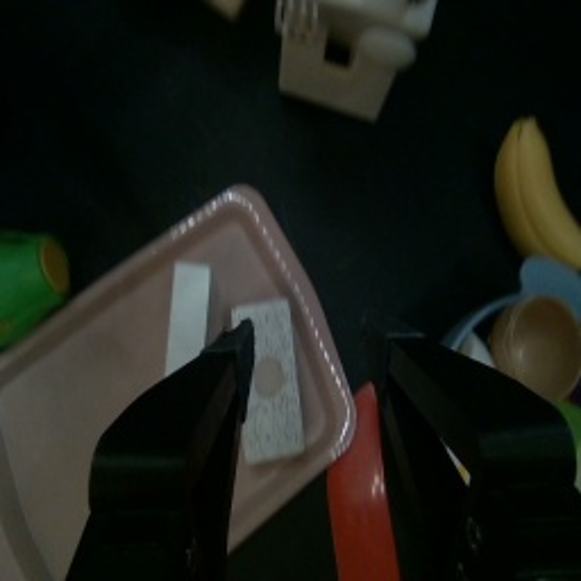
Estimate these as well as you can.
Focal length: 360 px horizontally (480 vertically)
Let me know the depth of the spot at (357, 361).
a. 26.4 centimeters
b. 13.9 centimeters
a.
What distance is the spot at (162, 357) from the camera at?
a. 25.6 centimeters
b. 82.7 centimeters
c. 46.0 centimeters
a.
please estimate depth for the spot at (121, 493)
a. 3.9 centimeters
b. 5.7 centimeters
b.
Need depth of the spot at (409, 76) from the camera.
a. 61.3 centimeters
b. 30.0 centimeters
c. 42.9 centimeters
b.
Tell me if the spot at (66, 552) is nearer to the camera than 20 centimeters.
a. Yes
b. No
b.
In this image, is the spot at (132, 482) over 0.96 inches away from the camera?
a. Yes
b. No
a.
